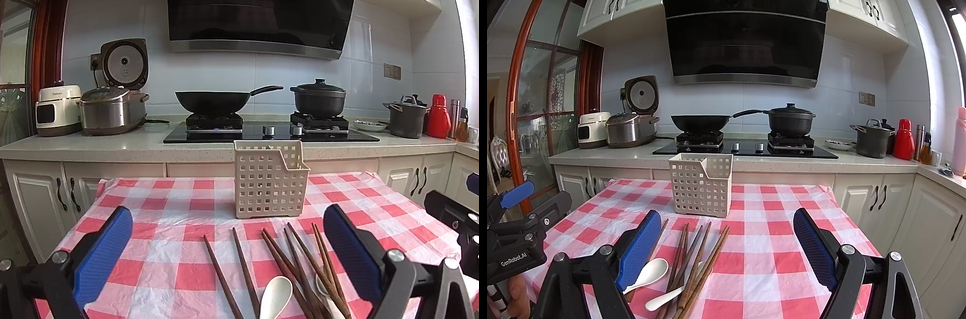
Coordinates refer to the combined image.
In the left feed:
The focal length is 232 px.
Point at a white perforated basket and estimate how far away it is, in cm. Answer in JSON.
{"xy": [269, 182], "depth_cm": 43.4}
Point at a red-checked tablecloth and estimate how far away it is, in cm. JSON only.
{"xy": [162, 234], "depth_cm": 39.2}
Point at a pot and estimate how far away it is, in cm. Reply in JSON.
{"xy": [319, 99], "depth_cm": 86.0}
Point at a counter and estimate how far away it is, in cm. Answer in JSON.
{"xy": [80, 148], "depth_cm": 64.7}
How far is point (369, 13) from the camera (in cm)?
113.9
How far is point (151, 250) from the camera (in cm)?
34.2
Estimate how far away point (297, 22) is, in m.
0.975
